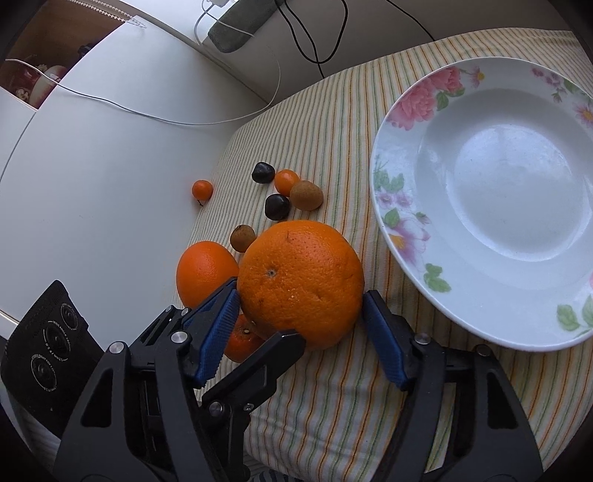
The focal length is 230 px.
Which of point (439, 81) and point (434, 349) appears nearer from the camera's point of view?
point (434, 349)

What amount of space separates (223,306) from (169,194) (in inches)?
12.63

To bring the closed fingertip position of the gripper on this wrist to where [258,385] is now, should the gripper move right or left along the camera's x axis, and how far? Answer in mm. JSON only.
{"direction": "left", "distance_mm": 17}

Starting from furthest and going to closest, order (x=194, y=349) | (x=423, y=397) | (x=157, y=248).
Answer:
(x=157, y=248), (x=194, y=349), (x=423, y=397)

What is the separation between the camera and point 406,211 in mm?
104

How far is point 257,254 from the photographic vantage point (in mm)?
114

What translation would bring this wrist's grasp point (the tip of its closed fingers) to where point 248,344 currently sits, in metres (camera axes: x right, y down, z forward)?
(-0.036, 0.040, 0.014)

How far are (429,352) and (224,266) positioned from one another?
6.62 inches

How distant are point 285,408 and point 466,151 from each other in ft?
0.685

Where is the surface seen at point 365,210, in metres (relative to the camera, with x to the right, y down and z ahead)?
(0.047, -0.017, 0.154)

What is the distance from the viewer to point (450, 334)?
0.086m

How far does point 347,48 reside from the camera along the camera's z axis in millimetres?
299

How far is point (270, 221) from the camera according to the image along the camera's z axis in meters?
0.224

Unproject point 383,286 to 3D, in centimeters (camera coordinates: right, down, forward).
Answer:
(4.9, 3.0, 12.3)

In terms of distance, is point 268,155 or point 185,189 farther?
point 185,189

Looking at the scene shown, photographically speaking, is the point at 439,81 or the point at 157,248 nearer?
the point at 439,81

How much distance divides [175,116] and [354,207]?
38.0 centimetres

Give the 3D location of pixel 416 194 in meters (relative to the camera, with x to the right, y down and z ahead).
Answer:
(0.063, -0.021, 0.108)

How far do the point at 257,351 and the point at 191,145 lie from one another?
400 mm

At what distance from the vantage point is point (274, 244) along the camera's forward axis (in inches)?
4.40

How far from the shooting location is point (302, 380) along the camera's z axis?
12.9 cm

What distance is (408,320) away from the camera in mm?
105

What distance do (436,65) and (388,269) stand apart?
20.7 cm

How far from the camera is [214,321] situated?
8.4cm

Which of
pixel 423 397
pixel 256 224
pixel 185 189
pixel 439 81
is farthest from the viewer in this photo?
pixel 185 189

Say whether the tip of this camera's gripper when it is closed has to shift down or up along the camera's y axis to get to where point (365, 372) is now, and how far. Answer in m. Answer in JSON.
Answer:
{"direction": "down", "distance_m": 0.041}

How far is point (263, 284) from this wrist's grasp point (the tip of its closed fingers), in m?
0.032
